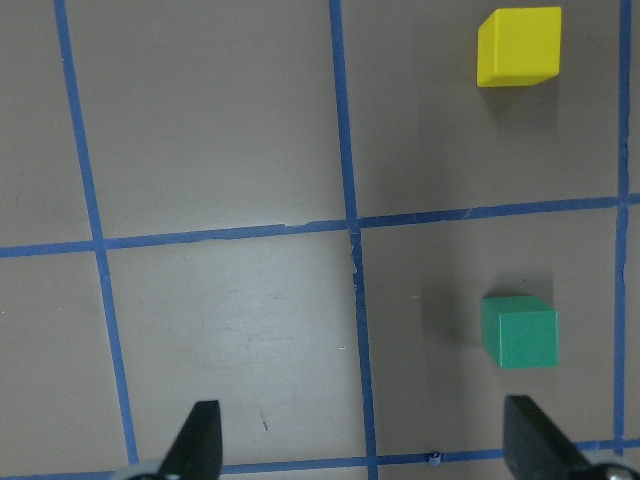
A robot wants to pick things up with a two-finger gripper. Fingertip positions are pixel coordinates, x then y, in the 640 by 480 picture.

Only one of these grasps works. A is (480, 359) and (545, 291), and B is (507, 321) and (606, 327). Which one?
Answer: A

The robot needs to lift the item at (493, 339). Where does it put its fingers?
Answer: [[464, 333], [564, 323]]

